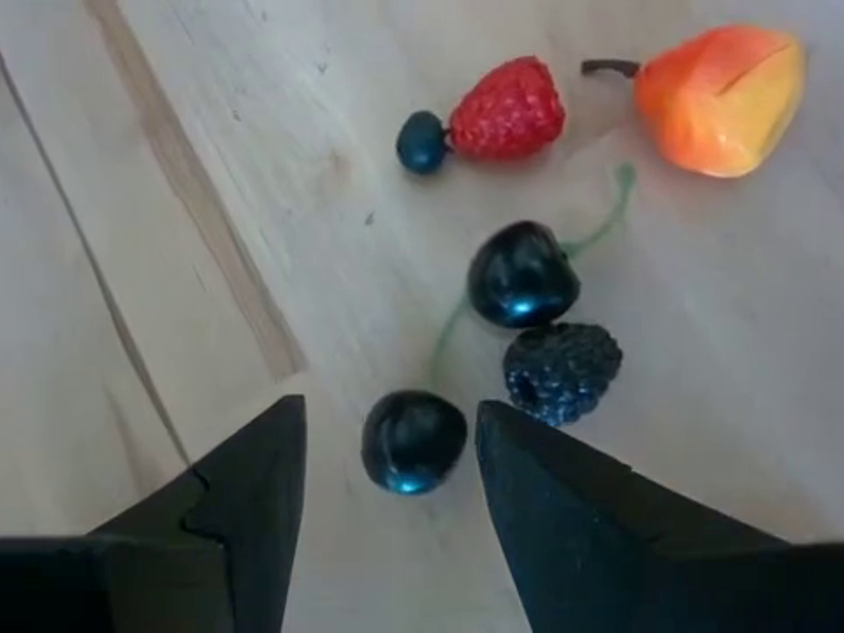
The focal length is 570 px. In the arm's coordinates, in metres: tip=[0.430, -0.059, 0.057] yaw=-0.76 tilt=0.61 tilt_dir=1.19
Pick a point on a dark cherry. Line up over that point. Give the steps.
Dark cherry: at (415, 442)
Where the gripper would land: (409, 425)
Offset right in the image ≈ 0.001 m
Offset up in the image ≈ -0.004 m
Image right, in the arm's axes = (cos(yaw), sin(yaw)) = (cos(-0.76), sin(-0.76)) = (0.725, -0.689)
Image up, in the arm's axes = (-sin(yaw), cos(yaw)) = (0.689, 0.725)
Move = offset right × image right + offset up × image up = 0.001 × (0.725, -0.689) + (-0.004) × (0.689, 0.725) = (-0.002, -0.004) m
New position = tip + move = (0.430, -0.059) + (-0.002, -0.004) = (0.428, -0.063) m
Length of the move = √((-0.002)² + (-0.004)²) = 0.004 m
Lined up to begin with (within 0.02 m)? 0.004 < 0.02, so yes
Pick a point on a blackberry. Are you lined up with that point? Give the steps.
Blackberry: at (563, 371)
Where the gripper would land: (409, 425)
Offset right in the image ≈ 0.034 m
Offset up in the image ≈ 0.010 m
Image right, in the arm's axes = (cos(yaw), sin(yaw)) = (cos(-0.76), sin(-0.76)) = (0.725, -0.689)
Image up, in the arm's axes = (-sin(yaw), cos(yaw)) = (0.689, 0.725)
Move = offset right × image right + offset up × image up = 0.034 × (0.725, -0.689) + 0.010 × (0.689, 0.725) = (0.032, -0.016) m
New position = tip + move = (0.430, -0.059) + (0.032, -0.016) = (0.462, -0.075) m
Length of the move = √(0.032² + (-0.016)²) = 0.036 m
Lined up (within 0.02 m)? 0.036 ≥ 0.02, so no
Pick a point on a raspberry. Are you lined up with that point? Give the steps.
Raspberry: at (507, 109)
Where the gripper would land: (409, 425)
Offset right in the image ≈ 0.026 m
Offset up in the image ≈ 0.073 m
Image right, in the arm's axes = (cos(yaw), sin(yaw)) = (cos(-0.76), sin(-0.76)) = (0.725, -0.689)
Image up, in the arm's axes = (-sin(yaw), cos(yaw)) = (0.689, 0.725)
Move = offset right × image right + offset up × image up = 0.026 × (0.725, -0.689) + 0.073 × (0.689, 0.725) = (0.069, 0.035) m
New position = tip + move = (0.430, -0.059) + (0.069, 0.035) = (0.499, -0.024) m
Length of the move = √(0.069² + 0.035²) = 0.077 m
Lined up (within 0.02 m)? 0.077 ≥ 0.02, so no
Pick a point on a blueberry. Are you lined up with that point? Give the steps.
Blueberry: at (422, 141)
Where the gripper would land: (409, 425)
Offset right in the image ≈ 0.005 m
Offset up in the image ≈ 0.071 m
Image right, in the arm's axes = (cos(yaw), sin(yaw)) = (cos(-0.76), sin(-0.76)) = (0.725, -0.689)
Image up, in the arm's axes = (-sin(yaw), cos(yaw)) = (0.689, 0.725)
Move = offset right × image right + offset up × image up = 0.005 × (0.725, -0.689) + 0.071 × (0.689, 0.725) = (0.053, 0.048) m
New position = tip + move = (0.430, -0.059) + (0.053, 0.048) = (0.483, -0.011) m
Length of the move = √(0.053² + 0.048²) = 0.072 m
Lined up (within 0.02 m)? 0.072 ≥ 0.02, so no
